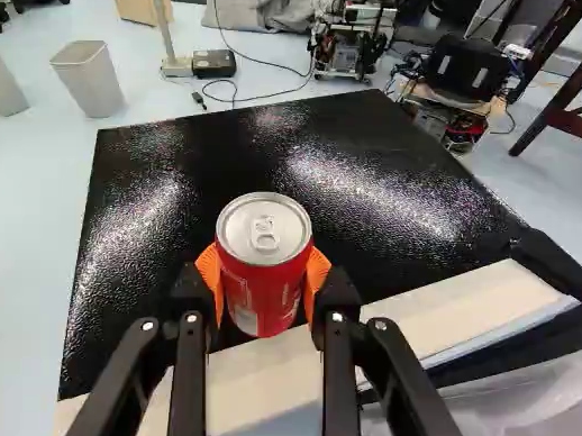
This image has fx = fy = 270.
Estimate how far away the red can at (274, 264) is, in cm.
15.9
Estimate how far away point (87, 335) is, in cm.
22.2
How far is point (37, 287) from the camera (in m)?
1.045
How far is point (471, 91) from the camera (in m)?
1.242
